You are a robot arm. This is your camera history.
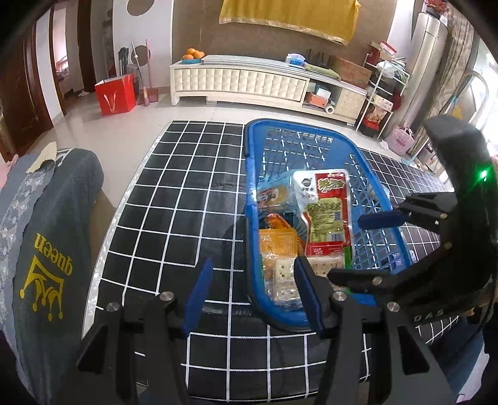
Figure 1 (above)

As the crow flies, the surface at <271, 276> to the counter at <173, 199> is 20.6 cm.
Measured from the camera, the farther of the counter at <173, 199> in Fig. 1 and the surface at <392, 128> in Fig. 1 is the surface at <392, 128> in Fig. 1.
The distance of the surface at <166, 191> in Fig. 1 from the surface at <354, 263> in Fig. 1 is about 32.8 cm.
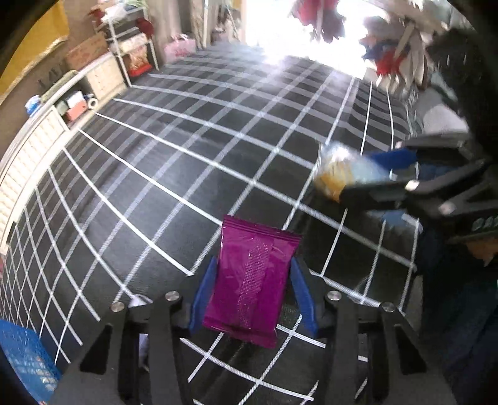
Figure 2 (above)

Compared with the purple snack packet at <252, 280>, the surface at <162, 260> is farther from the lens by 3.6 cm.
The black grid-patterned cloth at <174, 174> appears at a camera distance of 18.9 cm.
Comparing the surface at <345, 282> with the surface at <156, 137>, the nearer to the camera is the surface at <345, 282>.
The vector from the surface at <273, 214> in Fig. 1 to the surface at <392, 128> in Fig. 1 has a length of 201.6 cm.
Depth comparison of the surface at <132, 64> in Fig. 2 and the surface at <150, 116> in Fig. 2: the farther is the surface at <132, 64> in Fig. 2.
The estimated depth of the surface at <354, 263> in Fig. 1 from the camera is 23.6 cm.
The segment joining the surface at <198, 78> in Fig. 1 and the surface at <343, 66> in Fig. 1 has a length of 122.7 cm.
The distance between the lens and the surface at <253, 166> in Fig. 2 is 19.4 cm.
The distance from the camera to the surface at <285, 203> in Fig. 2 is 17.6 cm.
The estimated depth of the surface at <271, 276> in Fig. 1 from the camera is 21.8 cm.
